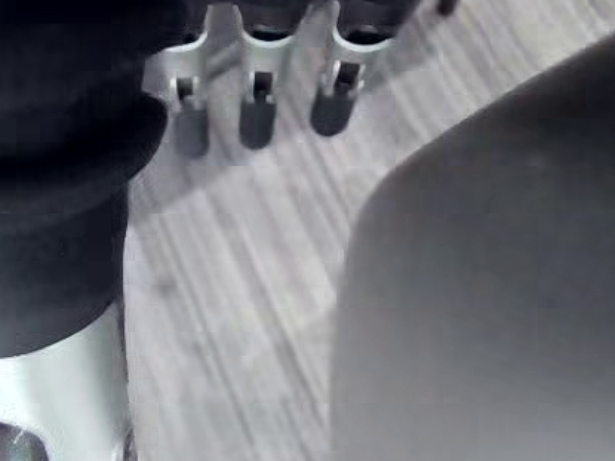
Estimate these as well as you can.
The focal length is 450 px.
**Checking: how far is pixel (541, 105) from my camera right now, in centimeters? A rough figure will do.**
Depth: 13 cm.

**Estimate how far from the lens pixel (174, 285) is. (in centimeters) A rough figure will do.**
About 67 cm from the camera.

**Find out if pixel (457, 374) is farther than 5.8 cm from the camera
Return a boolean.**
true

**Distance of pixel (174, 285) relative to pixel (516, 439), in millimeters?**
Just about 614 mm.

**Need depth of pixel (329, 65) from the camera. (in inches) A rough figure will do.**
6 in.

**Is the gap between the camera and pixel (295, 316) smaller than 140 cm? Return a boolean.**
true

